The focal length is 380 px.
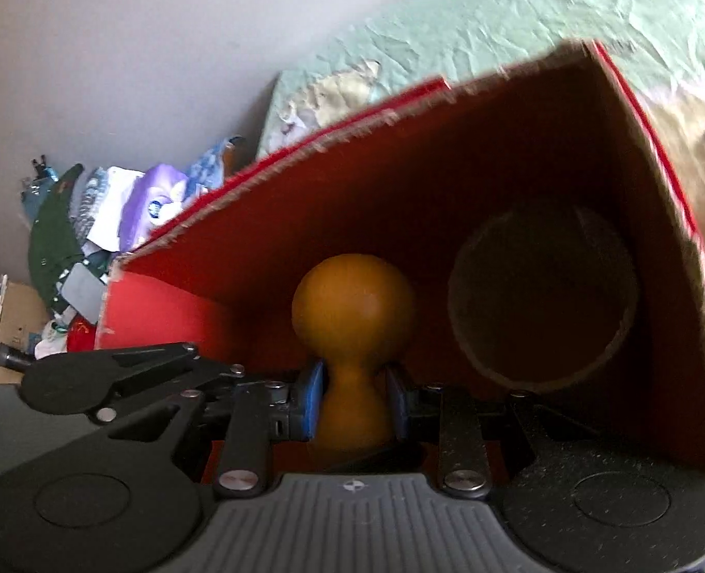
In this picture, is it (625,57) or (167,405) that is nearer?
(167,405)

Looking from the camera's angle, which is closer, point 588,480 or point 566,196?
point 588,480

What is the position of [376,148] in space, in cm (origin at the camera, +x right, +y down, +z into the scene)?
(0.8, -4.8, 12.9)

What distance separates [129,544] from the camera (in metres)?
0.038

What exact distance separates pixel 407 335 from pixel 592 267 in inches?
3.51

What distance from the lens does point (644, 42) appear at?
6.99 inches

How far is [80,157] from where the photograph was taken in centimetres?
62.5

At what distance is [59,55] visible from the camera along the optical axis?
15.63 inches

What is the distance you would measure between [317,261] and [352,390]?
0.338 ft

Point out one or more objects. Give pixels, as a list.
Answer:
- brown round open container [542, 295]

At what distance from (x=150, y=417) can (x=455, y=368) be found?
0.161 meters

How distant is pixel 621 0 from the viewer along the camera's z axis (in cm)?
19.4

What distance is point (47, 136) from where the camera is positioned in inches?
21.75

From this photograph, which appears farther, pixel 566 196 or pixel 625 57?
pixel 625 57

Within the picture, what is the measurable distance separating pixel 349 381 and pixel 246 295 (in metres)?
0.164

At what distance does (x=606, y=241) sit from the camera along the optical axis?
0.127m

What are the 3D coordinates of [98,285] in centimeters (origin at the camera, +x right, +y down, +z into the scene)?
(-34.9, 0.2, 44.8)

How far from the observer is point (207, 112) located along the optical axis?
55.6cm
